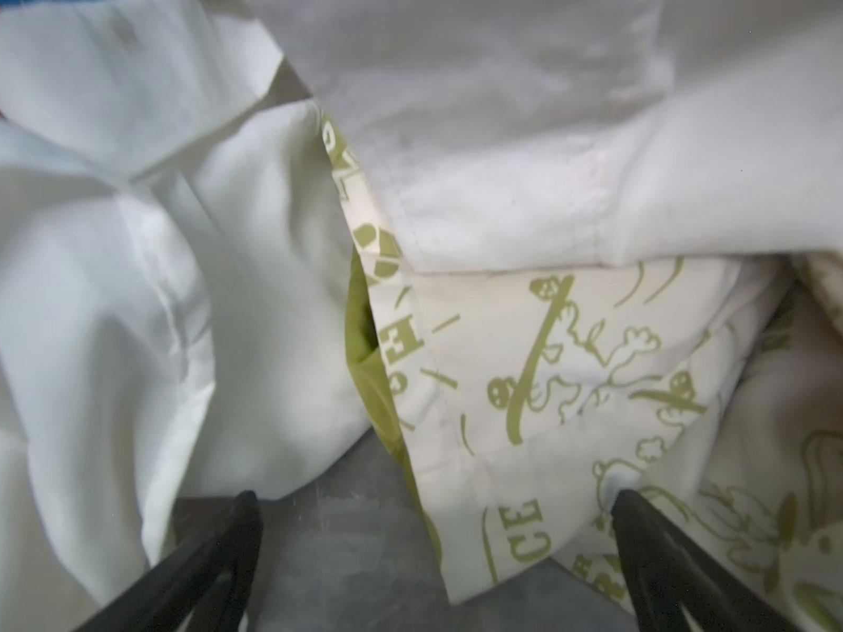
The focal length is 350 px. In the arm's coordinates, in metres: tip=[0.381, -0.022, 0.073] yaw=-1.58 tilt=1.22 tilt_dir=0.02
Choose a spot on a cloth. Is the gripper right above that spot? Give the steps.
Cloth: pixel (587, 132)
Spot straight below the gripper: (434, 513)
Gap right in the image ≈ 0.037 m
Gap up in the image ≈ 0.046 m
Image right, in the arm's axes = (cos(yaw), sin(yaw)) = (cos(-1.58), sin(-1.58)) = (-0.009, -1.000)
Image up, in the arm's axes = (-sin(yaw), cos(yaw)) = (1.000, -0.009)
Move = gap right · image right + gap up · image up = 0.037 · (-0.009, -1.000) + 0.046 · (1.000, -0.009) = (0.046, -0.037) m
Goal = tip + move = (0.381, -0.022) + (0.046, -0.037) = (0.427, -0.059) m
Length of the move = √(0.046² + (-0.037)²) = 0.059 m
Lined up (within 0.02 m)? 0.059 ≥ 0.02, so no
